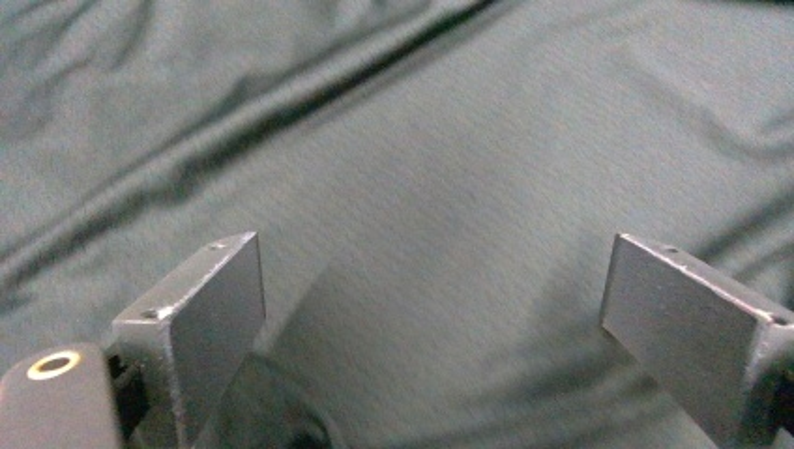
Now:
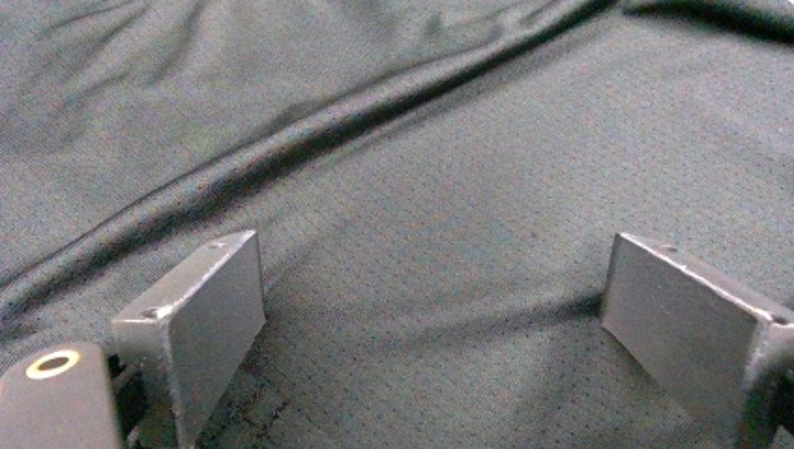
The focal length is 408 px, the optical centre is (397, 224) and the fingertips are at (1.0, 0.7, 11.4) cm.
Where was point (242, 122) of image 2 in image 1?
[204, 100]
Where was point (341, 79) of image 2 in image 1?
[294, 54]
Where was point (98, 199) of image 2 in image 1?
[74, 179]
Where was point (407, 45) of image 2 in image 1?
[353, 15]
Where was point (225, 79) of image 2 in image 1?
[184, 60]
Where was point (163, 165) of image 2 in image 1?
[132, 145]
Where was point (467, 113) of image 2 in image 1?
[415, 85]
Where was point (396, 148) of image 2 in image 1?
[352, 124]
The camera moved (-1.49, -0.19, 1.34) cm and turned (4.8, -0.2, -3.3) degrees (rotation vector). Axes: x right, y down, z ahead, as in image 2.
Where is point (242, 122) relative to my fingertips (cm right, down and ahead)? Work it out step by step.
Match in image 1: (204, 100)
Lens distortion: small
With the camera's turn undone = (204, 100) rotated by (-4.8, 0.2, 3.3) degrees = (216, 126)
Parallax in x = 216 - 242 = -26 px
Pixels from centre = 216 - 397 = -181 px
Depth = (focal length * move right - pixels from centre * move ahead) / parallax = (408 * (-1.49) - (-181) * 1.34) / (-26) = (-607.92 - (-242.54)) / (-26) = -365.38 / (-26) = 14.1 cm
Right of the camera = (x - centre x) * depth / focal length = (242 - 397) * 14.1 / 408 = -5.4 cm
Down from the camera = (y - centre y) * depth / focal length = (122 - 224) * 14.1 / 408 = -3.5 cm
From the fingertips = (right, down, depth) - fingertips = (-5.4, -3.5, 14.1) - (1.0, 0.7, 11.4) = (-6.4, -4.2, 2.7) cm
If I closed now, would that point be between the fingertips? no
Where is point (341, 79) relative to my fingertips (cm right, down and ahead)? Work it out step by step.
Match in image 1: (294, 54)
Lens distortion: small
With the camera's turn undone = (294, 54) rotated by (-4.8, 0.2, 3.3) degrees = (307, 88)
Parallax in x = 307 - 341 = -34 px
Pixels from centre = 307 - 397 = -90 px
Depth = (focal length * move right - pixels from centre * move ahead) / parallax = (408 * (-1.49) - (-90) * 1.34) / (-34) = (-607.92 - (-120.6)) / (-34) = -487.32 / (-34) = 14.3 cm
Right of the camera = (x - centre x) * depth / focal length = (341 - 397) * 14.3 / 408 = -2.0 cm
Down from the camera = (y - centre y) * depth / focal length = (79 - 224) * 14.3 / 408 = -5.1 cm
From the fingertips = (right, down, depth) - fingertips = (-2.0, -5.1, 14.3) - (1.0, 0.7, 11.4) = (-3.0, -5.8, 2.9) cm
If I closed now, would that point be between the fingertips? no
